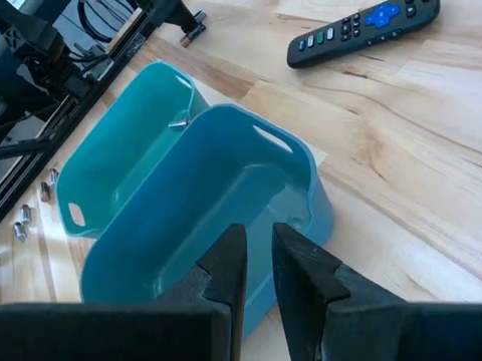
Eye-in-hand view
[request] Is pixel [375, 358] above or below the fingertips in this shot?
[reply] In the shot, pixel [375, 358] is below the fingertips.
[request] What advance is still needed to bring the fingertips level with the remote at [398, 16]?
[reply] 8.9 in more.
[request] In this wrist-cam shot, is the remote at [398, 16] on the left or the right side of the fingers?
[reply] My answer: right.
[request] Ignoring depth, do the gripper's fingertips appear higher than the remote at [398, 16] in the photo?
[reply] No.
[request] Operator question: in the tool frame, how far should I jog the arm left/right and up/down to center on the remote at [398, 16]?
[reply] The gripper should go 5.6 in to the right and 3.7 in up.
